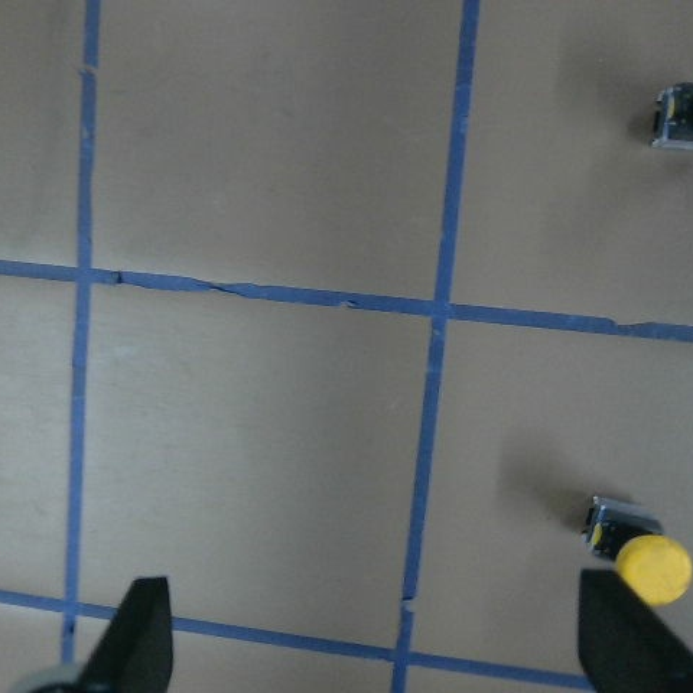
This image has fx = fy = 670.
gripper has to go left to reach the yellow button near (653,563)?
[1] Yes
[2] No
[2]
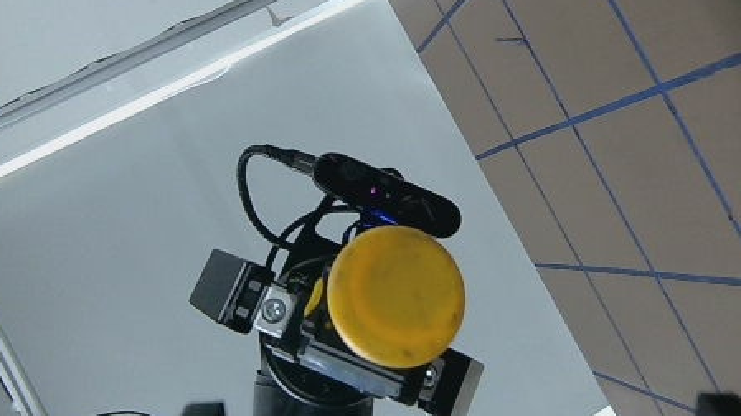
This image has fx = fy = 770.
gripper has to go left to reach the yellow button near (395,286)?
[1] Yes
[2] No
[1]
